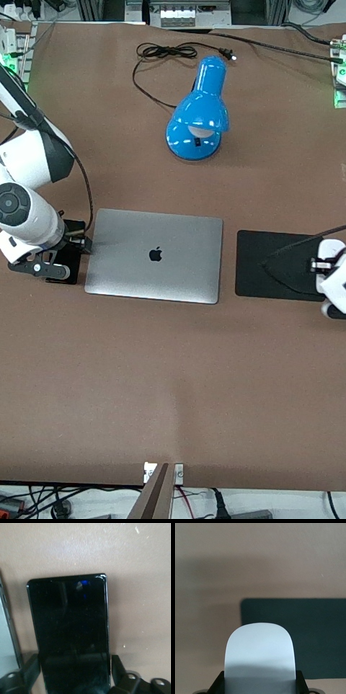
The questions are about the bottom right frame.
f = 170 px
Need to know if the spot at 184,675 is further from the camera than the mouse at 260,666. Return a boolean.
True
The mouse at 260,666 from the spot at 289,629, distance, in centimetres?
16.3 centimetres.
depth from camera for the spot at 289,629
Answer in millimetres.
290 millimetres.
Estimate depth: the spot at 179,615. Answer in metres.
0.285 metres.
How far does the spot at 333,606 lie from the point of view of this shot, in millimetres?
273 millimetres.
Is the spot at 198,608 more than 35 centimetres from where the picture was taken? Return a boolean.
False
